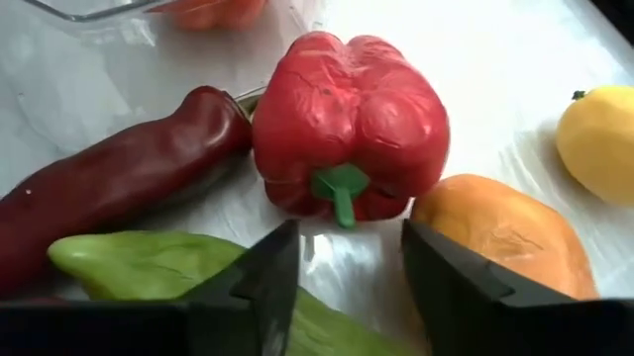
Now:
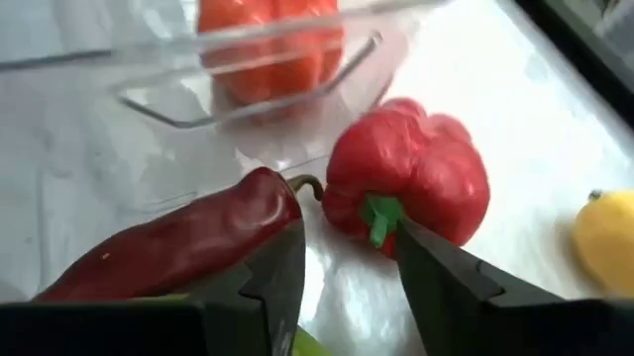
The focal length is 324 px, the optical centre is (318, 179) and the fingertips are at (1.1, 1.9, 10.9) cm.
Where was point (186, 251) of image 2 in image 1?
[121, 179]
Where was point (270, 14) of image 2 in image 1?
out of view
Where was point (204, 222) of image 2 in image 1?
[141, 148]
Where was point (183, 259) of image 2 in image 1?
[118, 188]
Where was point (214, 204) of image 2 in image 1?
[151, 128]
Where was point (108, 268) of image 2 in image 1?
[32, 205]
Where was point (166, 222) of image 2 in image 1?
[97, 151]
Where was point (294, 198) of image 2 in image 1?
[245, 117]
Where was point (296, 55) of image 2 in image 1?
out of view
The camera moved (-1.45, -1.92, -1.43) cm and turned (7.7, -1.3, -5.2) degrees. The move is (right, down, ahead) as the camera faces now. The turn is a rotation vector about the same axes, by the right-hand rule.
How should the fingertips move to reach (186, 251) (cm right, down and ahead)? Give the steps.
In image 1: (121, 179)
Lens distortion: small
Without the rotation = (121, 179) rotated by (-7.7, 1.3, 5.2) degrees = (129, 205)
Shift in x = 129 - 186 = -57 px
Pixels from centre = 129 - 318 = -189 px
Depth = (focal length * move right - pixels from centre * move ahead) / shift = (324 * (-1.45) - (-189) * (-1.43)) / (-57) = (-469.8 - 270.27) / (-57) = -740.07 / (-57) = 13.0 cm
Right of the camera = (x - centre x) * depth / focal length = (186 - 318) * 13.0 / 324 = -5.3 cm
Down from the camera = (y - centre y) * depth / focal length = (251 - 179) * 13.0 / 324 = 2.9 cm
From the fingertips = (right, down, depth) - fingertips = (-5.3, 2.9, 13.0) - (1.1, 1.9, 10.9) = (-6.4, 1.0, 2.1) cm
Would closing now pinch that exact spot? no
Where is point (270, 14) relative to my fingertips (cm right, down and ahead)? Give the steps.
In image 1: out of view, so can't triangulate
Depth ~ 15.5 cm
Right of the camera = (x - centre x) * depth / focal length = (270 - 318) * 15.5 / 324 = -2.3 cm
Down from the camera = (y - centre y) * depth / focal length = (14 - 179) * 15.5 / 324 = -7.9 cm
From the fingertips = (right, down, depth) - fingertips = (-2.3, -7.9, 15.5) - (1.1, 1.9, 10.9) = (-3.4, -9.8, 4.6) cm
Would closing now pinch that exact spot? no
